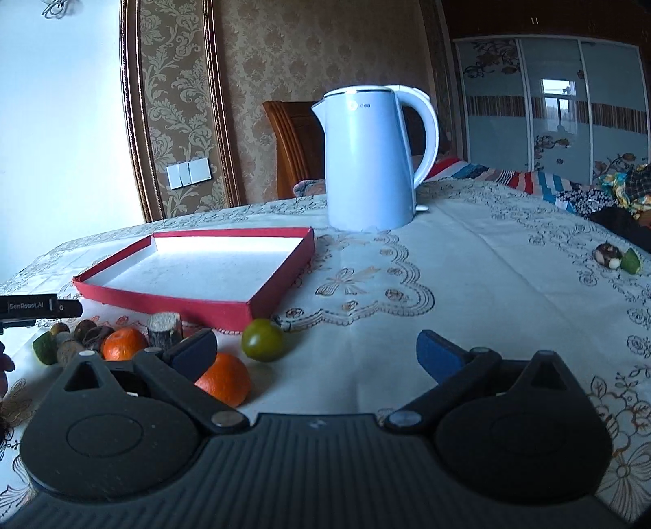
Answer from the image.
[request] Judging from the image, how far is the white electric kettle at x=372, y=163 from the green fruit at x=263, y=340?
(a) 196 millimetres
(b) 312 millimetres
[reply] b
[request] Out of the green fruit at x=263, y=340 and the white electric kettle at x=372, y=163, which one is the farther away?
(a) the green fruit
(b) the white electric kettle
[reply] b
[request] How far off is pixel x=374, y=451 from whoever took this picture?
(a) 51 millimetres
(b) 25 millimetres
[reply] a
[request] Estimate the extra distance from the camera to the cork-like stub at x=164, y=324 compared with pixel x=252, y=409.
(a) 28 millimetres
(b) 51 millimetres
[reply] b
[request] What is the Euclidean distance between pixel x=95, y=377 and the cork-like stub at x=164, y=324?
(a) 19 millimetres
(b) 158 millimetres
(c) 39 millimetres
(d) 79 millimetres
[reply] b
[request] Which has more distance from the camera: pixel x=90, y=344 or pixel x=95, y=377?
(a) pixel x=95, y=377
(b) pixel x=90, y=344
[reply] b
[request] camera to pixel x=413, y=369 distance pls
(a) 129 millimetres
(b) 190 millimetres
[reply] b
